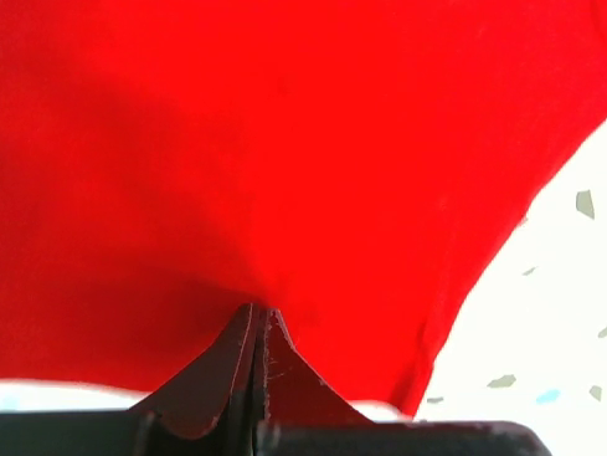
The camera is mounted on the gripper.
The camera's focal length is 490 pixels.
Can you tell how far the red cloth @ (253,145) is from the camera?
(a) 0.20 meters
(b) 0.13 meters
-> b
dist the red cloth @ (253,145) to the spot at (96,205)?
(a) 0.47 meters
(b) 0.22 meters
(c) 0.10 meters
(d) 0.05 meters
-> d
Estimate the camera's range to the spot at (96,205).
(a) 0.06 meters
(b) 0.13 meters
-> b
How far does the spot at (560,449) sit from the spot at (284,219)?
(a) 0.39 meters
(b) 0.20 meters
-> b
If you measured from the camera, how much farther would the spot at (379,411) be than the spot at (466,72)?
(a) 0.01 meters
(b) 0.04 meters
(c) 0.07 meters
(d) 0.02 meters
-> b
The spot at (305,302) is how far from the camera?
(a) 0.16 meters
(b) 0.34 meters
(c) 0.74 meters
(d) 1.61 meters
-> a
